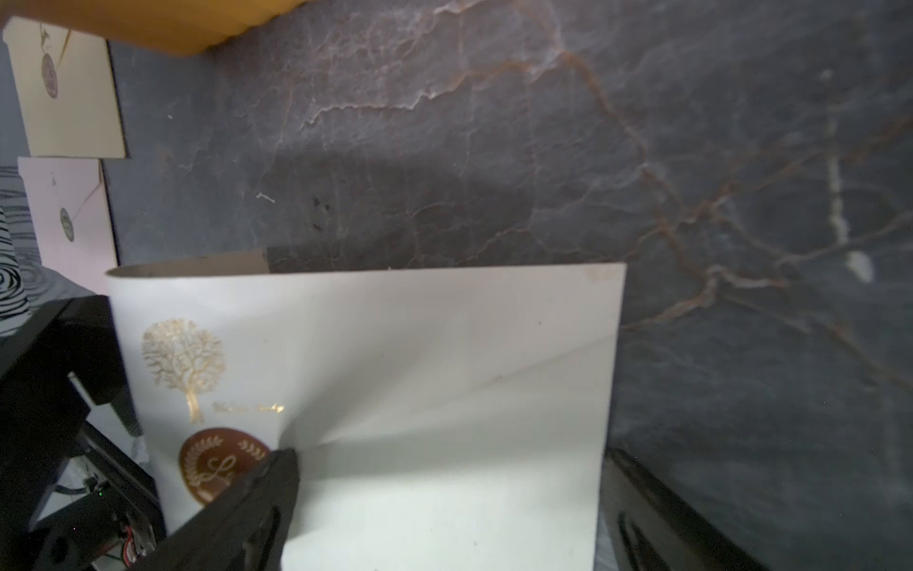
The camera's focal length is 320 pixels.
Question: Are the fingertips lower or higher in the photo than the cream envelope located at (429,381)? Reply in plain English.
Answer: In the photo, the fingertips appear lower than the cream envelope located at (429,381).

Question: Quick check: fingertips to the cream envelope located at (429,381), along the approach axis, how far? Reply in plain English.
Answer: To be level with the cream envelope located at (429,381), the gripper must still advance 0.010 meters.

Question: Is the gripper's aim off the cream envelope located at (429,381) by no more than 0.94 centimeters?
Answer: no

